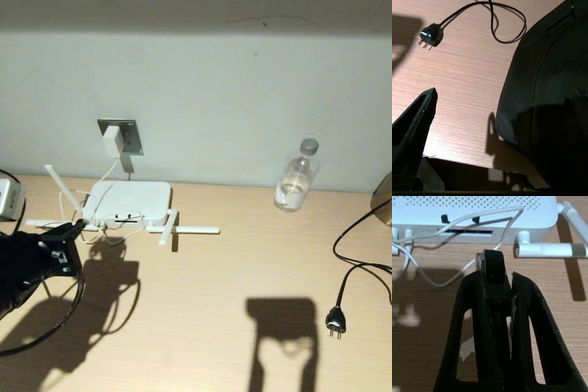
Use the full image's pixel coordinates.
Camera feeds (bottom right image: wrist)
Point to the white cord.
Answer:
(468,217)

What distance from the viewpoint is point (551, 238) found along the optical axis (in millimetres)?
361

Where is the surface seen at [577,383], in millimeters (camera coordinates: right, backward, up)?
(22, -85, -23)

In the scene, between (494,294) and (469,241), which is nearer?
(494,294)

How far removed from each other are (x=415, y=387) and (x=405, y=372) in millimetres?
16

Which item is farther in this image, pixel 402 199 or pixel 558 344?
pixel 402 199

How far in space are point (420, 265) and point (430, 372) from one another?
0.344 ft

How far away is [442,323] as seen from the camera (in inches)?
11.98

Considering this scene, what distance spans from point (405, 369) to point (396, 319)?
4.7 cm

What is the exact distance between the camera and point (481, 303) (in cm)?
11.0

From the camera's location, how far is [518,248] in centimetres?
32.8

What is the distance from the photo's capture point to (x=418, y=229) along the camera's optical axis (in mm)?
308

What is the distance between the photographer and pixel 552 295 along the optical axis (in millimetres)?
336

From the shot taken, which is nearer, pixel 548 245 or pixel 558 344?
pixel 558 344

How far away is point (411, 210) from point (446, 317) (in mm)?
106

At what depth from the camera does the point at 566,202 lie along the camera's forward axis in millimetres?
353

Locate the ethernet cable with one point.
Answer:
(474, 262)

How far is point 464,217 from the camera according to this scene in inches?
12.21

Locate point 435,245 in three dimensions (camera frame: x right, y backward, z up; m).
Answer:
(-0.056, -0.333, 0.049)
